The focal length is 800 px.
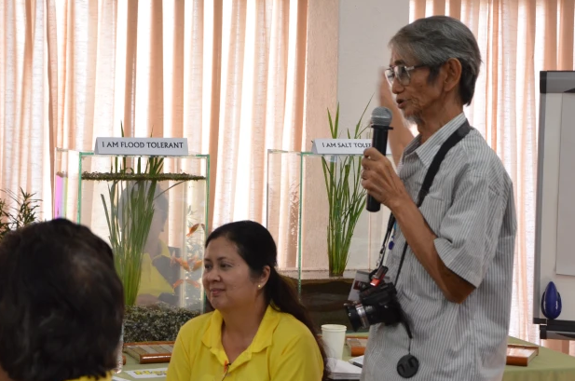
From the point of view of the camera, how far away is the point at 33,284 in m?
1.02

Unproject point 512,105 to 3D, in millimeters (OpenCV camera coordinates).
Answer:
(1490, -562, 5316)

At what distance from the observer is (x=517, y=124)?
538 cm

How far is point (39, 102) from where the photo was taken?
15.5 feet

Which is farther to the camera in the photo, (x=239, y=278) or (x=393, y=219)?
(x=239, y=278)

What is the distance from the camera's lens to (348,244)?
328cm

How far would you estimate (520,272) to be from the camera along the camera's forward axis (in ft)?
17.7

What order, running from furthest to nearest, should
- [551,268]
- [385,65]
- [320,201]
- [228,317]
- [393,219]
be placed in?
1. [385,65]
2. [320,201]
3. [551,268]
4. [228,317]
5. [393,219]

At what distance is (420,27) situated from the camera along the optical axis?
170cm

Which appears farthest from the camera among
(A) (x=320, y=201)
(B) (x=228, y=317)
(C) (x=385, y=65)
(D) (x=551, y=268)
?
(C) (x=385, y=65)

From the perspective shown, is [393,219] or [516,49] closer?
[393,219]

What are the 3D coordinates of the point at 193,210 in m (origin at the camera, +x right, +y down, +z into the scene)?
(-0.34, 0.07, 2.89)

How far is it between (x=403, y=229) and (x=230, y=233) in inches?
34.6

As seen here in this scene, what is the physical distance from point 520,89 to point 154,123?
8.00 ft

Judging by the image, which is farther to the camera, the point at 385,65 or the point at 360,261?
the point at 385,65

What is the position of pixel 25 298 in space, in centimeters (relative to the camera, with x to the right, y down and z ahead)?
(-33, 14, 101)

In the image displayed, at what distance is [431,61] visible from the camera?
5.48 ft

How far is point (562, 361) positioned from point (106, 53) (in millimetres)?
3220

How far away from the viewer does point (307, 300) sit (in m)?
3.09

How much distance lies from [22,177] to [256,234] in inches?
108

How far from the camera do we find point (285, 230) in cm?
337

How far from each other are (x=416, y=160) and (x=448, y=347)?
16.0 inches

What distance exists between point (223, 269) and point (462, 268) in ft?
3.09
